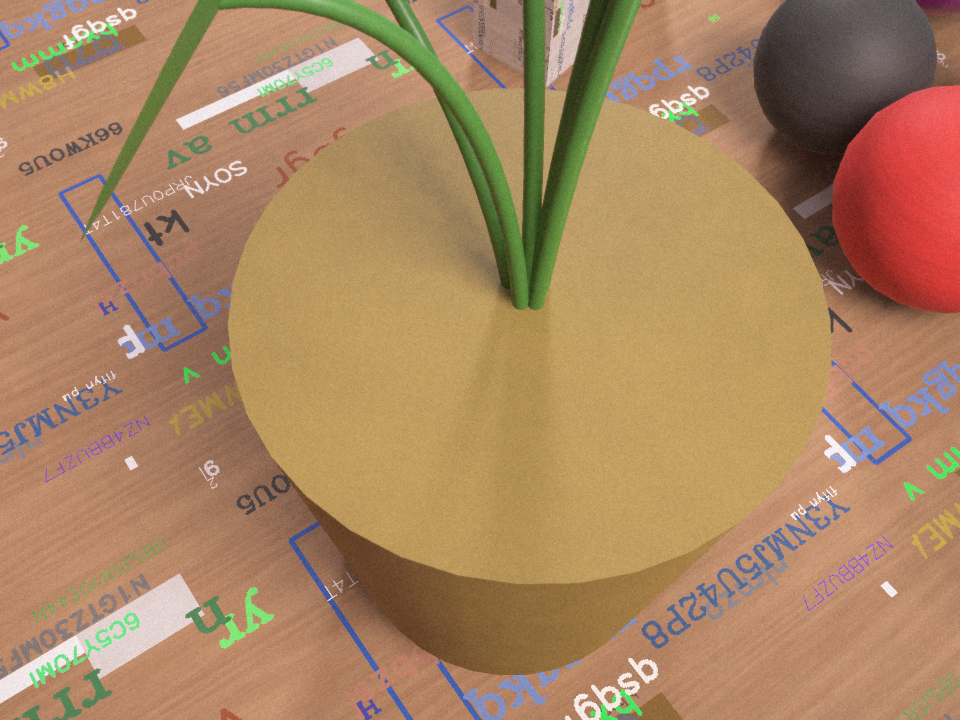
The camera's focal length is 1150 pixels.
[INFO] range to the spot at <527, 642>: 11.4 inches
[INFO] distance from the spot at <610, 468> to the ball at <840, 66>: 9.1 inches
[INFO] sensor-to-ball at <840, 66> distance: 16.0 inches
